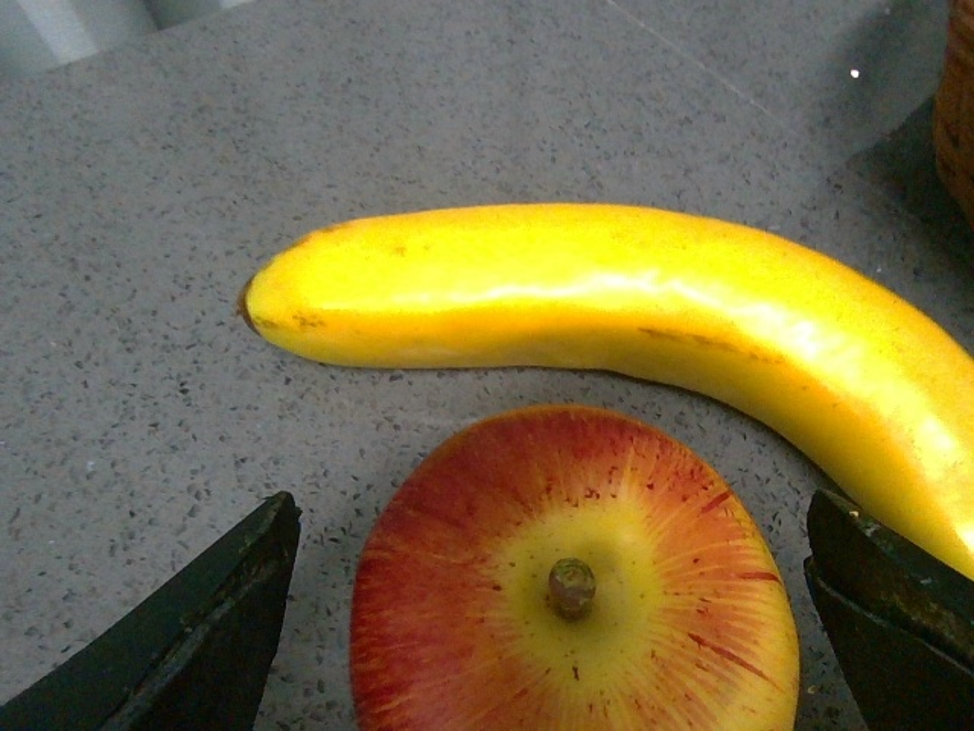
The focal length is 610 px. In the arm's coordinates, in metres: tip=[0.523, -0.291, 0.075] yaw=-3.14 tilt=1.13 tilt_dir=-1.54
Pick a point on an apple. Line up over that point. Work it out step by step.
Apple: at (572, 587)
Going straight down, the gripper lands at: (539, 502)
Offset right in the picture: about 0.003 m
Offset up in the picture: about -0.018 m
Picture right, in the arm's axes = (cos(yaw), sin(yaw)) = (cos(-3.14), sin(-3.14)) = (-1.000, -0.002)
Picture up, in the arm's axes = (-sin(yaw), cos(yaw)) = (0.002, -1.000)
Move = offset right * picture right + offset up * picture up = 0.003 * (-1.000, -0.002) + (-0.018) * (0.002, -1.000) = (-0.003, 0.018) m
Goal = tip + move = (0.523, -0.291) + (-0.003, 0.018) = (0.520, -0.273) m
Length of the move = sqrt((-0.003)^2 + 0.018^2) = 0.018 m
Lined up before moving (within 0.02 m)? 0.018 < 0.02, so yes
